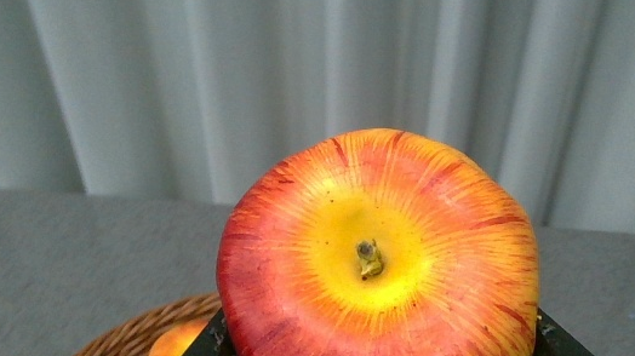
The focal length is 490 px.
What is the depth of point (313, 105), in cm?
52.3
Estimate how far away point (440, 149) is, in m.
0.095
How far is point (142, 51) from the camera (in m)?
0.521
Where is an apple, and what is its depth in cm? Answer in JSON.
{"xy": [378, 263], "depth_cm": 8.7}
